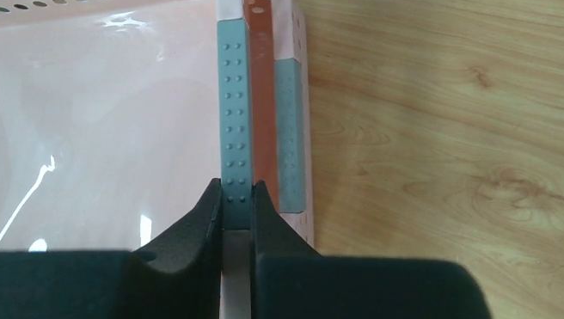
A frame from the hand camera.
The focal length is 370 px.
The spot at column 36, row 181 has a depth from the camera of 23.5 cm.
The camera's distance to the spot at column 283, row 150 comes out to 19.2 cm.
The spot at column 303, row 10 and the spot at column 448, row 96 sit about 11.8 cm from each other.
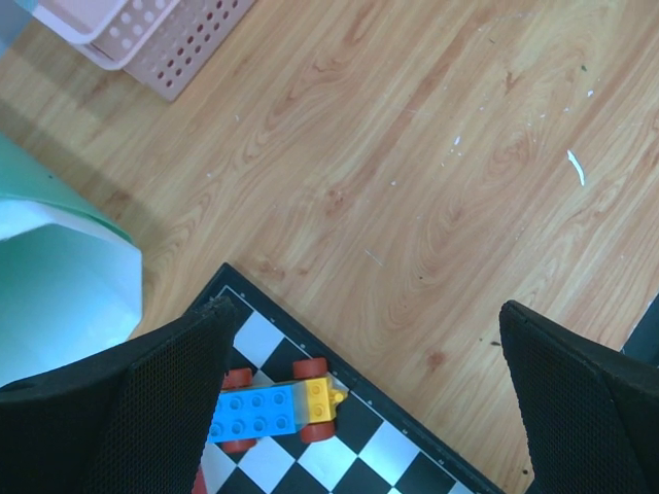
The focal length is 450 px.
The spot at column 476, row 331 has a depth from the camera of 36.5 cm.
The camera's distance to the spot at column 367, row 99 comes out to 42.8 cm.
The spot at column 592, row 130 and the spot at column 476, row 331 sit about 20.6 cm from each other.
